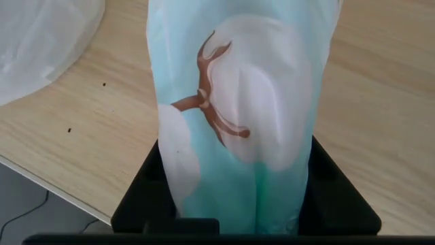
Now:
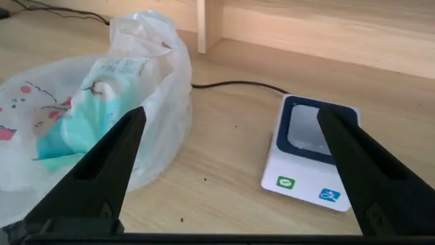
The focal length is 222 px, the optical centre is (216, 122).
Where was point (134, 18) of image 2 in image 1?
out of view
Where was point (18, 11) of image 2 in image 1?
out of view
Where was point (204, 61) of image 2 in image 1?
out of view
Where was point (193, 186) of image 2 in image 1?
[89, 93]
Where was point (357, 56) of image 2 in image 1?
out of view
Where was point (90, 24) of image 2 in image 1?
out of view
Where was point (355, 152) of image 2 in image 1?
on the gripper
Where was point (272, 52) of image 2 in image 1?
out of view
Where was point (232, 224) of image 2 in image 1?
[124, 134]
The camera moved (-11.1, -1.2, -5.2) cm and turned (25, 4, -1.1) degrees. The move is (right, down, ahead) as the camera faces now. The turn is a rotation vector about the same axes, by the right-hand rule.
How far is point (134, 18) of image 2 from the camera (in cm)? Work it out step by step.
In image 1: out of view, so can't triangulate
Depth ≈ 37.5 cm
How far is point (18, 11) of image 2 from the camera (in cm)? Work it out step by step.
In image 1: out of view, so can't triangulate
Depth ≈ 70.3 cm
